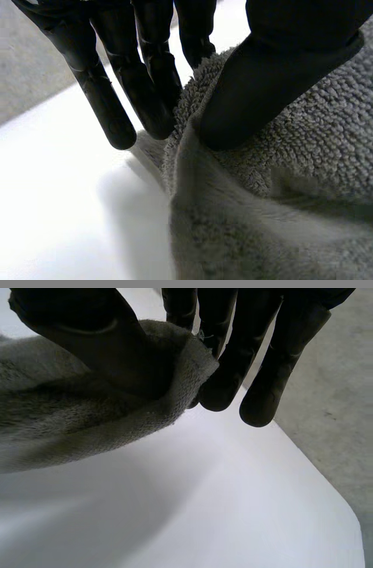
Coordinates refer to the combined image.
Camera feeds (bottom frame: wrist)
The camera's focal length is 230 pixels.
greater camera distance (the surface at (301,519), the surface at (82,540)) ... the surface at (301,519)
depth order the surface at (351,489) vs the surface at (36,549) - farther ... the surface at (351,489)
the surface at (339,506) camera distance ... 52 centimetres
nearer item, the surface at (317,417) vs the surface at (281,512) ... the surface at (281,512)
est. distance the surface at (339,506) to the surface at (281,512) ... 24 centimetres
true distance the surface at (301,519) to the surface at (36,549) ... 40 centimetres
